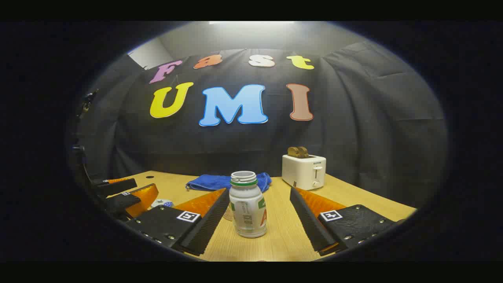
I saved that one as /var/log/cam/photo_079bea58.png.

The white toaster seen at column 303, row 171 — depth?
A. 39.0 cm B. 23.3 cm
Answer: A
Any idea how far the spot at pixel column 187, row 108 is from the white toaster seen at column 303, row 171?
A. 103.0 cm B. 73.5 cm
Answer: B
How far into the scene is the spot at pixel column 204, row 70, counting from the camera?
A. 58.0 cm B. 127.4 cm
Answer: A
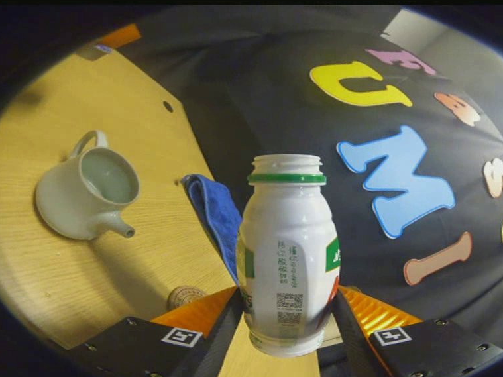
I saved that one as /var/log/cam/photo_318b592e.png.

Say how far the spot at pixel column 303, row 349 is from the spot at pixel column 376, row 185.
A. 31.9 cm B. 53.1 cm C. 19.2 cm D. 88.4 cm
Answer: B
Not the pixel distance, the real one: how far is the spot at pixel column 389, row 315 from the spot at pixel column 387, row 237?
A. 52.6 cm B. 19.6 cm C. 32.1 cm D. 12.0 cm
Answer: A
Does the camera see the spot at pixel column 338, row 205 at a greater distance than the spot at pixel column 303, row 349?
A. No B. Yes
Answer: B
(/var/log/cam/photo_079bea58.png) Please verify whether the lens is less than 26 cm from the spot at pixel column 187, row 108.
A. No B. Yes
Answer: A
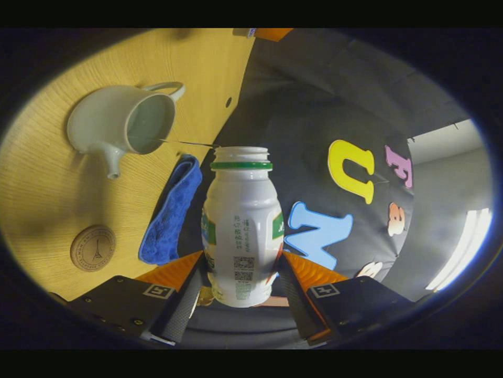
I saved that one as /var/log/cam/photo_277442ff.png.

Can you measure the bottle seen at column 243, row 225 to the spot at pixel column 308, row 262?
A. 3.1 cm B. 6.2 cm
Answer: B
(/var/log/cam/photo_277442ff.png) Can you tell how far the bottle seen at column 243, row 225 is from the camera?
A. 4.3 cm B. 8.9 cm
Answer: B
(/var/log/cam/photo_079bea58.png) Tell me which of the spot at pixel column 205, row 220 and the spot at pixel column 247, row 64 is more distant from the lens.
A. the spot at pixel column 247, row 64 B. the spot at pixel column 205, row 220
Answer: A
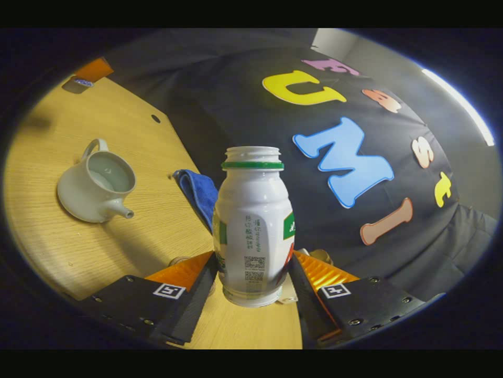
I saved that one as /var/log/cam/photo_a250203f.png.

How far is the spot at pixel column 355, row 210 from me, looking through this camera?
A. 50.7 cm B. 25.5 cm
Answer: A
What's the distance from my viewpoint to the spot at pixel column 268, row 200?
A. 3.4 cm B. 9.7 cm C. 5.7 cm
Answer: B
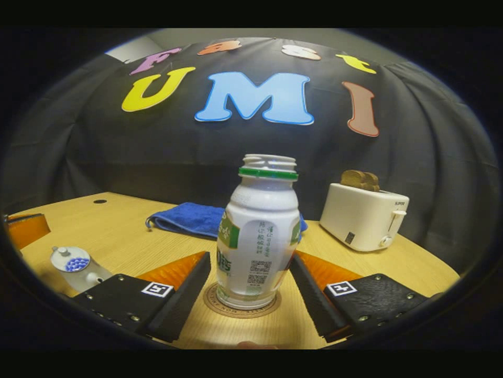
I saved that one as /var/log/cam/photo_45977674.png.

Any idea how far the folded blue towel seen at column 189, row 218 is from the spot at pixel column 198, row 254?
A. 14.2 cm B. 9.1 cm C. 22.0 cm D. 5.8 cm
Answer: C
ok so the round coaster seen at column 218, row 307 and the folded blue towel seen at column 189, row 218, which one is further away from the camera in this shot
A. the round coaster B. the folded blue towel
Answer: B
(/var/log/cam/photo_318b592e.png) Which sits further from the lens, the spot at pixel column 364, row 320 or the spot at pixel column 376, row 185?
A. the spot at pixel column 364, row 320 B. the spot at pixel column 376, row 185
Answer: B
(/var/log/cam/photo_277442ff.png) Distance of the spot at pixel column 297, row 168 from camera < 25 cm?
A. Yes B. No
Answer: B
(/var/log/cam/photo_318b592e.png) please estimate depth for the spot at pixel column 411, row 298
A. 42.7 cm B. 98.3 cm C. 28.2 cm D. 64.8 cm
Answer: A
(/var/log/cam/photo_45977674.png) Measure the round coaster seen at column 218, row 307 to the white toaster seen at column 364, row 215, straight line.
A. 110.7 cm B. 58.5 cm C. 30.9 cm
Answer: C
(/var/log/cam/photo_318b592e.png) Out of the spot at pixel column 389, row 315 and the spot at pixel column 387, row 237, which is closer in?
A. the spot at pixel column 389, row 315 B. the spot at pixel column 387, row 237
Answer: A
